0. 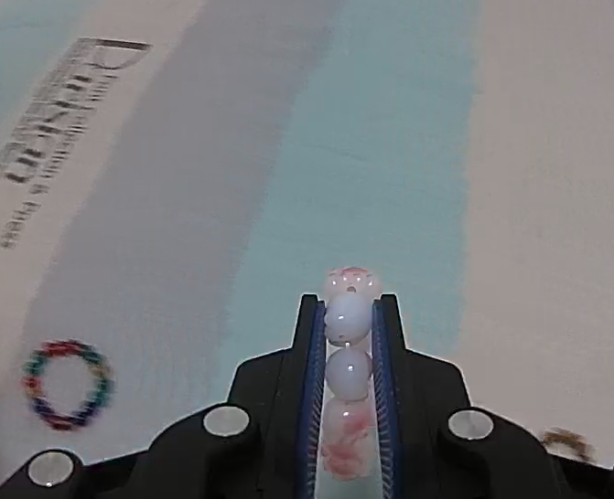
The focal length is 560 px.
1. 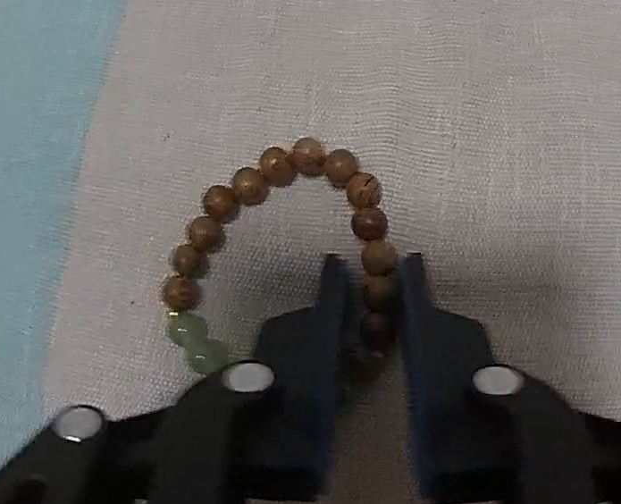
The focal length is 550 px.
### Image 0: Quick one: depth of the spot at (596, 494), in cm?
Around 6.5 centimetres.

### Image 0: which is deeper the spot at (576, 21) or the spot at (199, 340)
The spot at (576, 21).

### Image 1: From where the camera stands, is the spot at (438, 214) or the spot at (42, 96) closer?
The spot at (438, 214).

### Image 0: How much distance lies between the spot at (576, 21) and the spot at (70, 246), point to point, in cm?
Around 52.0 centimetres.

